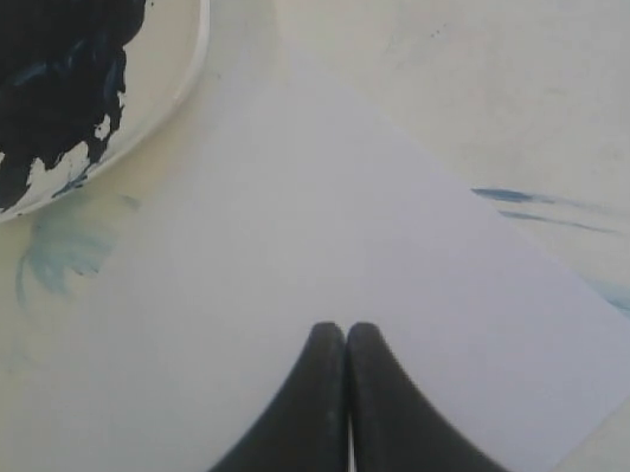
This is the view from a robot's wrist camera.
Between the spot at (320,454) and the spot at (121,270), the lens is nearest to the spot at (320,454).
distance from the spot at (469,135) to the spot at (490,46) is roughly 0.03 meters
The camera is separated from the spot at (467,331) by 0.20 meters.
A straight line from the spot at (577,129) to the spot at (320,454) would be 0.15 meters long.
